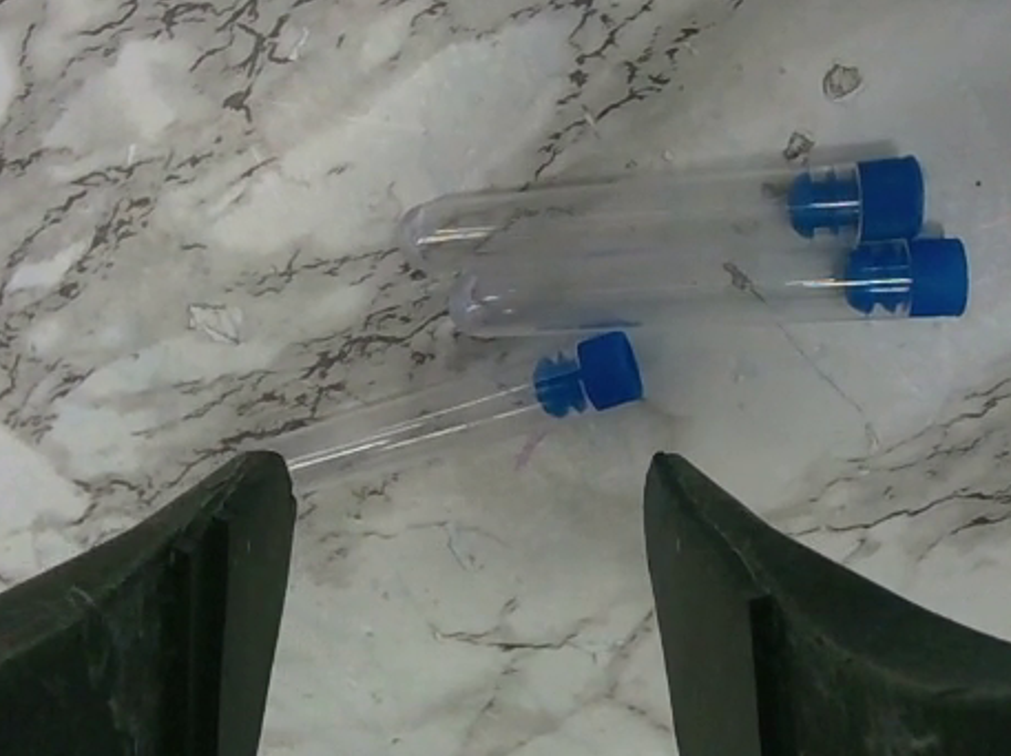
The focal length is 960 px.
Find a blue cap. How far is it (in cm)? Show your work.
Pixel: (593, 381)
Opposite edges: (535, 391), (635, 363)
Apparent size = sqrt((635 - 535)**2 + (391 - 363)**2) = 104 px
Actual size ~ 1.9 cm
Depth = focal length * actual size / apparent size = 960 * 1.9 / 104 = 17.5 cm
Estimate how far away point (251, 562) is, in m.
0.12
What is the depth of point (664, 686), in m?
0.20
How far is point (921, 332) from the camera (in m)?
0.16
